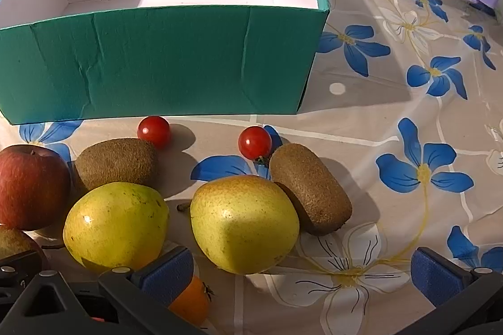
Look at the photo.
To crop this photo so the yellow pear @ x=243, y=220 stays in but the cherry tomato @ x=154, y=129 is cut off, which side should I trim from, left or right? left
If the robot grabbed at the view's centre and missed the cherry tomato @ x=154, y=129, on which side of the cherry tomato @ x=154, y=129 did that attempt land, right or left? right
In a horizontally flipped copy of this photo, which side would the red apple @ x=27, y=180 be on compared with the yellow pear @ x=243, y=220, right or left? right
